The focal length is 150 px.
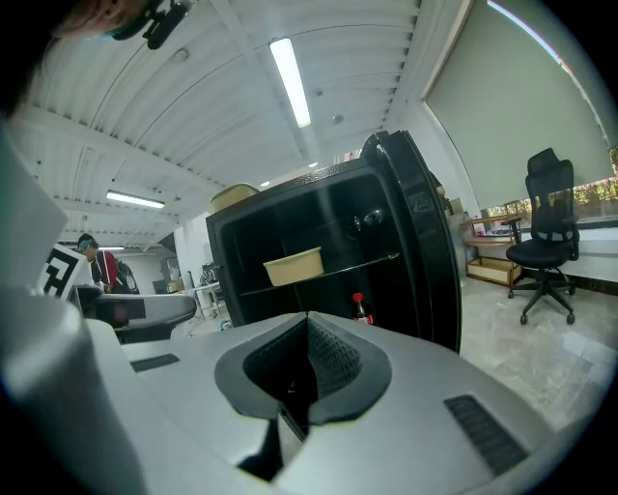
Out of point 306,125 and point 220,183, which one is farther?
point 220,183

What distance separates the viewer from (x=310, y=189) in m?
0.23

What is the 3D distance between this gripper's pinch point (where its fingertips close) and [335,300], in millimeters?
414

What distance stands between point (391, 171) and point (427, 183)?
53mm

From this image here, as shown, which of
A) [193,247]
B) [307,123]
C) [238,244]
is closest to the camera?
[238,244]

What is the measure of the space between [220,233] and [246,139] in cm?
240.3

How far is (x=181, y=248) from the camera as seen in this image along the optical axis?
10.834ft

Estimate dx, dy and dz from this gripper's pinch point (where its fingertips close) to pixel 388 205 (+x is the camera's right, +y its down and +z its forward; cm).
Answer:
(13.6, -11.5, 10.9)

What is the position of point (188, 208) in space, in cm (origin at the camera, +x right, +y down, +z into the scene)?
(-298.9, -87.7, 298.0)

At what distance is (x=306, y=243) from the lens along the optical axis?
51.8cm

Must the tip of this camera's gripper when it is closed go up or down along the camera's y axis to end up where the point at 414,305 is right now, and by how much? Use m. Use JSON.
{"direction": "down", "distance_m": 0.051}

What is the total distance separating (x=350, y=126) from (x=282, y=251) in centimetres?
286.2

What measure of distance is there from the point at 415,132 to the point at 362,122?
95.7 centimetres

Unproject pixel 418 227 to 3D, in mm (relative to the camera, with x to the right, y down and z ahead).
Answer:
(148, -22, 170)

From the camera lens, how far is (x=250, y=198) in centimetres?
24.9

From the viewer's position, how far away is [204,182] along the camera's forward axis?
7.944ft

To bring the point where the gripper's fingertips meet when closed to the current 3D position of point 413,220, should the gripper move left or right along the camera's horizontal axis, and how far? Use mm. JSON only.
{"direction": "right", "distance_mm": 149}

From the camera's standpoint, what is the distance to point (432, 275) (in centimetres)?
16.7

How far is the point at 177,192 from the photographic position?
230.4 centimetres

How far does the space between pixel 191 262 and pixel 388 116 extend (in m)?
5.55

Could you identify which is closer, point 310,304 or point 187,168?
point 310,304

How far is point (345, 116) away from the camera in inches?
76.10

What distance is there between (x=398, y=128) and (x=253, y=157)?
8.872ft

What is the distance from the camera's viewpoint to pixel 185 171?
1941 mm

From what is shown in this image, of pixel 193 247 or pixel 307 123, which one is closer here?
pixel 307 123

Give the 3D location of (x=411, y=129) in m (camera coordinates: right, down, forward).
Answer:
(1.704, -1.899, 1.747)

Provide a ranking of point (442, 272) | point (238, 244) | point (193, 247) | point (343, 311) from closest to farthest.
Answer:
1. point (442, 272)
2. point (238, 244)
3. point (343, 311)
4. point (193, 247)
